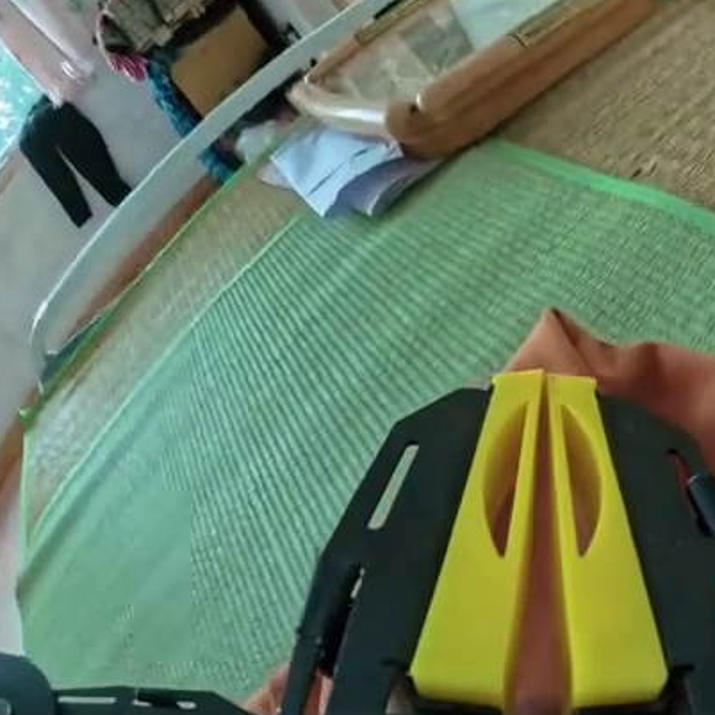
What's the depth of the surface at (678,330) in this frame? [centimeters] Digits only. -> 20.0
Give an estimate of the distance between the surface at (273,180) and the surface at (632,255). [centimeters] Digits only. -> 50.9
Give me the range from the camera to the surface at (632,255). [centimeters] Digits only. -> 24.0
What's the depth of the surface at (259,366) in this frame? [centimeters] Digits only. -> 41.3
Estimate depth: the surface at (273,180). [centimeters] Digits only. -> 64.5
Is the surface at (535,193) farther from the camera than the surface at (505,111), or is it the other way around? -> surface at (505,111)
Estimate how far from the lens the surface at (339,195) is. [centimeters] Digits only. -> 45.9
